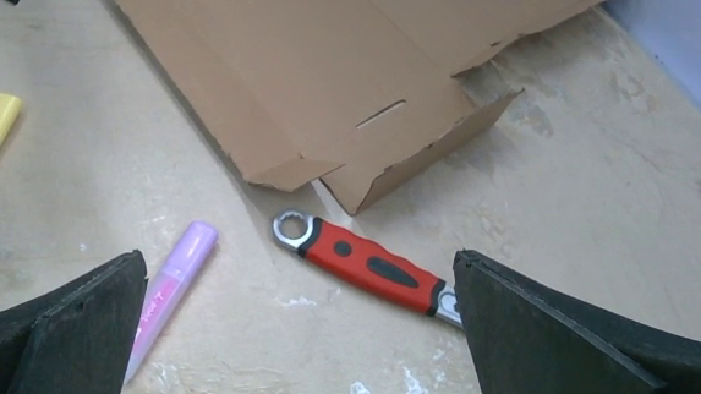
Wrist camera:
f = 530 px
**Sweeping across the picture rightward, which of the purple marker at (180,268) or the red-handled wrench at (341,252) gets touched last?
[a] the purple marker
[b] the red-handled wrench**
b

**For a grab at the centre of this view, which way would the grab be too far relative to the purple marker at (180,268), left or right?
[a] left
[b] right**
b

